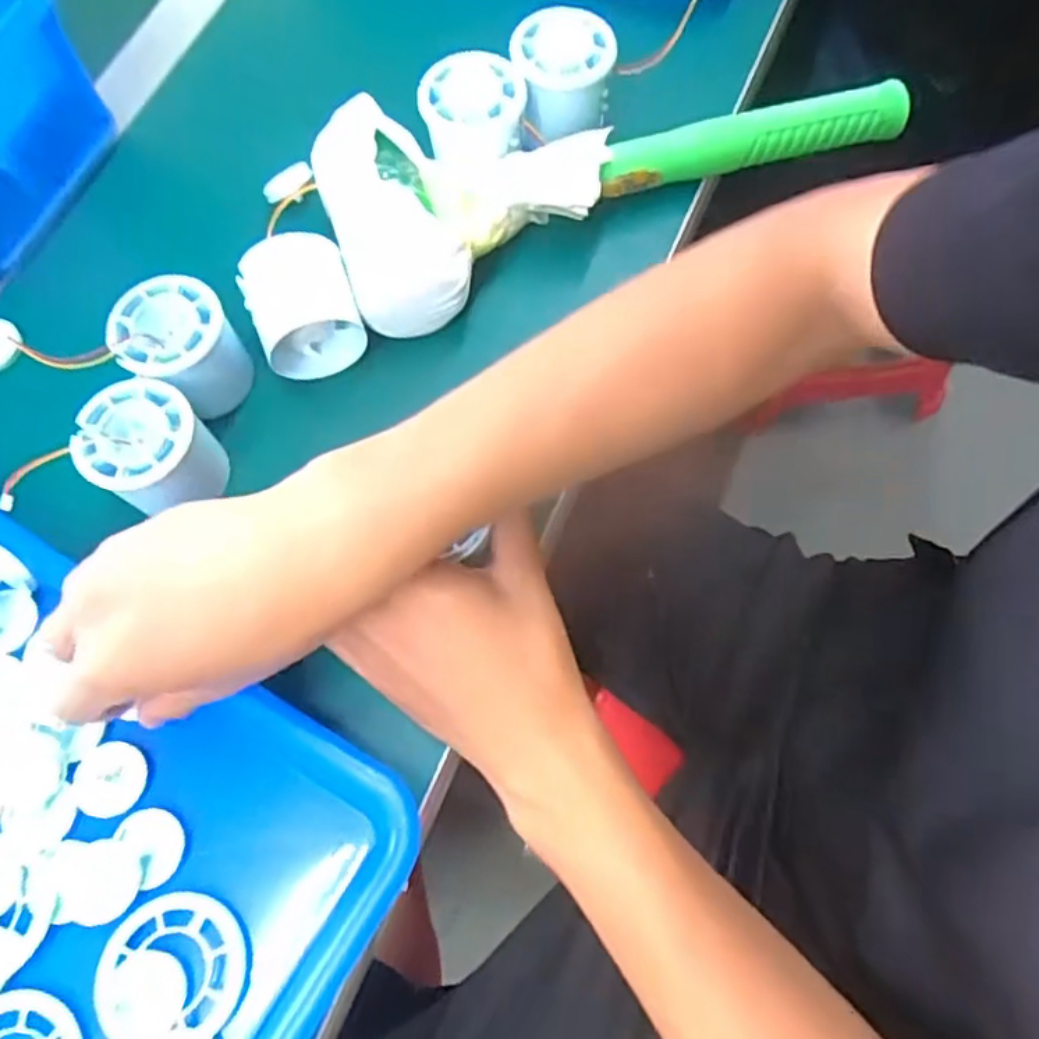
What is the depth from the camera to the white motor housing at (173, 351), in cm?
39.3
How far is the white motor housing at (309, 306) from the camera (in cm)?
40.3
